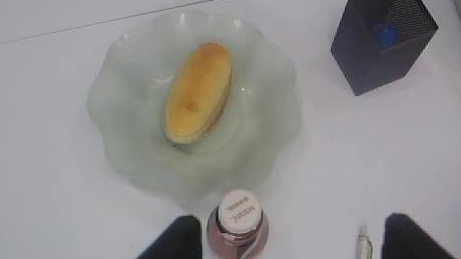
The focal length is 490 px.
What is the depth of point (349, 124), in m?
0.574
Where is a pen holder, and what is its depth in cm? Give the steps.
Pixel: (387, 26)
Edge pixels: (336, 59), (426, 8)
Size in the image = sqrt((426 - 336)**2 + (59 - 8)**2) = 103 px
True size ~ 12.0 cm
Depth = focal length * true size / size in the image = 490 * 12.0 / 103 = 57.1 cm
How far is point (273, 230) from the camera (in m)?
0.519
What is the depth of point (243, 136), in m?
0.553
